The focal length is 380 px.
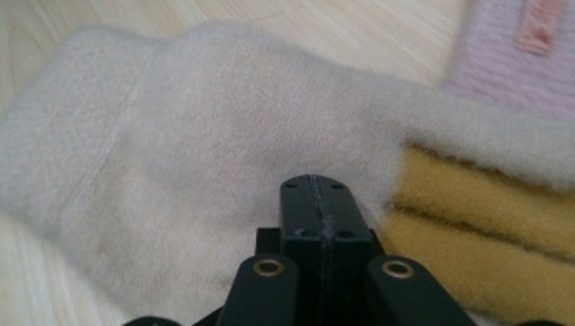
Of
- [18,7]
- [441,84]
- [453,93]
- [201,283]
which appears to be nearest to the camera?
[201,283]

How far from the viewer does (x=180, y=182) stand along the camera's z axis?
98 millimetres

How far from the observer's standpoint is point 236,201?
3.78 inches

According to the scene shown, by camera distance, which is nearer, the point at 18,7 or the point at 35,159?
the point at 35,159

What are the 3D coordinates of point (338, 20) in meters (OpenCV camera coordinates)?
(0.021, -0.059, 0.160)

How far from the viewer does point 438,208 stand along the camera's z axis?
0.090 metres

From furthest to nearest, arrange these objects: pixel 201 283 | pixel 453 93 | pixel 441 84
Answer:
pixel 441 84, pixel 453 93, pixel 201 283

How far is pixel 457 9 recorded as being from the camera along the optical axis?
15.7 centimetres

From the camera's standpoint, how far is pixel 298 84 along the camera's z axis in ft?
0.338

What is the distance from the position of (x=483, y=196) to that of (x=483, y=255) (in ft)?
0.048

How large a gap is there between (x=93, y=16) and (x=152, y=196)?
0.125 m

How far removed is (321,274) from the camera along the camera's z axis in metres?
0.072

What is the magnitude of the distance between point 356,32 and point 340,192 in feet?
0.301

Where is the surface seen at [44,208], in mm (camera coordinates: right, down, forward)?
(-79, 15, 118)

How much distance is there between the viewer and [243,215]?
9.6 cm

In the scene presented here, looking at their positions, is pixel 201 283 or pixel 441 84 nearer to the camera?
pixel 201 283

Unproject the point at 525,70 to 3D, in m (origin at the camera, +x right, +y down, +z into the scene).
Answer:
(0.075, -0.029, 0.123)

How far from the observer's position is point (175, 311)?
0.289ft

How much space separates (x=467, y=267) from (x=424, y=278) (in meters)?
0.026

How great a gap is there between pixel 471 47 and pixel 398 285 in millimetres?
98

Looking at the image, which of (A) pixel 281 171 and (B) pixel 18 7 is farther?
(B) pixel 18 7

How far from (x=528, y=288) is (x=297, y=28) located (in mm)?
124

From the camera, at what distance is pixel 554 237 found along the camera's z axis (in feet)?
0.283
